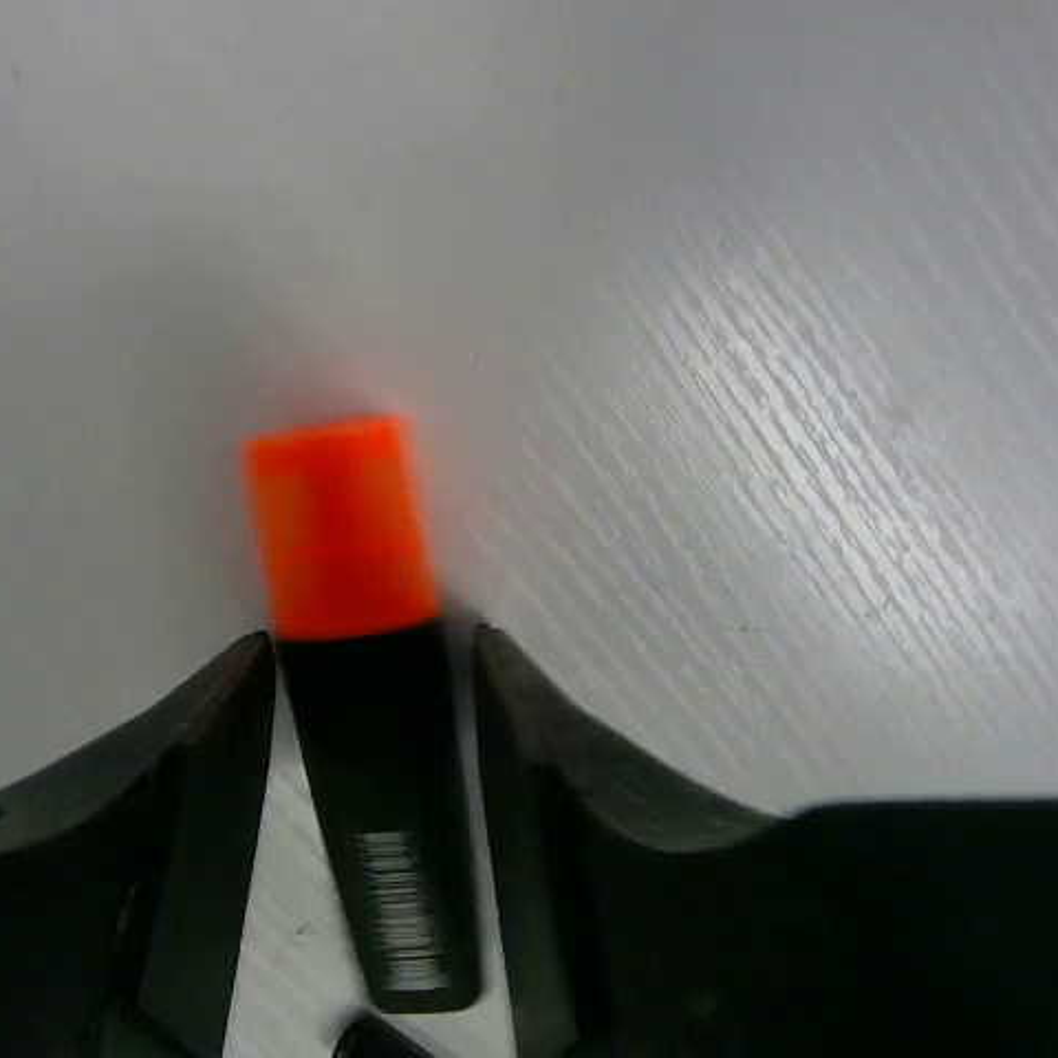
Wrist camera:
breadth of the orange-capped black marker at (338, 525): 1.0 in.
lens-to-orange-capped black marker at (338, 525) distance: 5.3 in.
